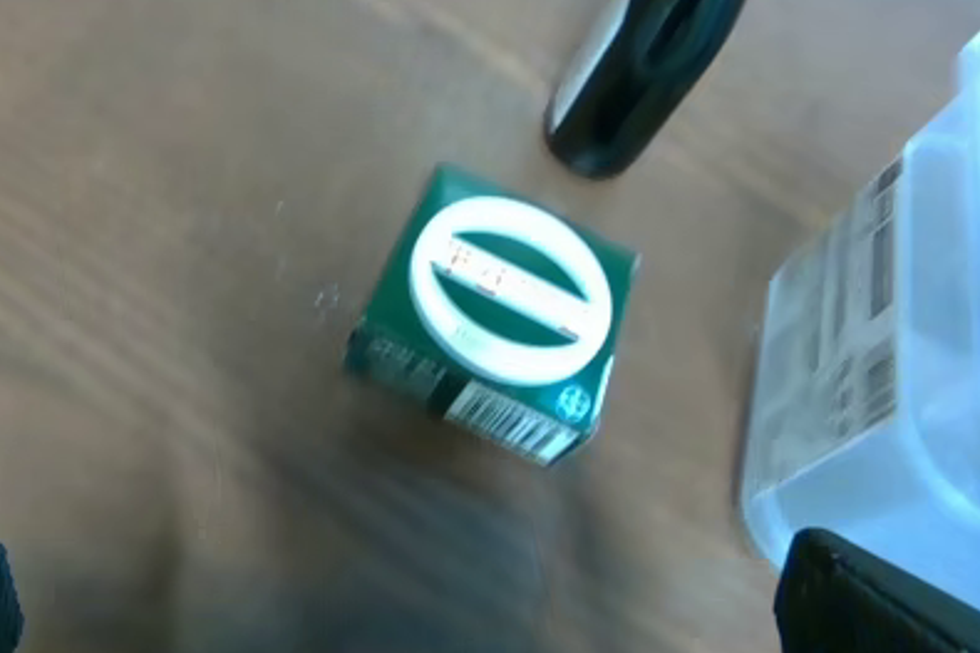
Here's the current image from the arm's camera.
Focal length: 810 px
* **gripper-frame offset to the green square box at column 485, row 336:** 2.8 centimeters to the right, 2.8 centimeters down, 10.8 centimeters forward
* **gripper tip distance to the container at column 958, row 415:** 13.0 centimeters
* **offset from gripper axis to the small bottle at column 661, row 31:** 8.1 centimeters to the right, 3.9 centimeters up
